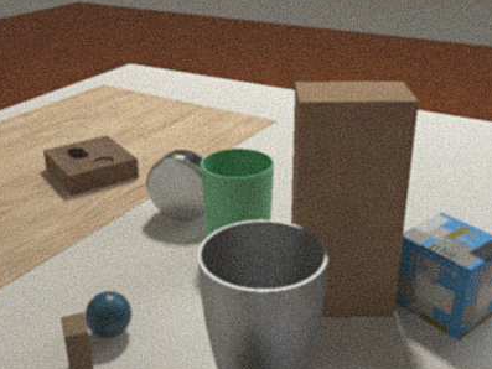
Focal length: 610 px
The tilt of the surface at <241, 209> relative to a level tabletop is 88 deg.
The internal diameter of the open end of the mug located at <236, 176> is 8 centimeters.
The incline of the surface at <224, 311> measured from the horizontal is 88 deg.
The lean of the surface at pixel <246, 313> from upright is 2 deg.
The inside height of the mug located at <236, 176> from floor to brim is 10 centimeters.
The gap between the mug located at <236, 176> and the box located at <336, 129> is 5 centimeters.
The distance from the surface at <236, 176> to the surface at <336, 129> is 23 centimeters.
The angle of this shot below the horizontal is 26 deg.
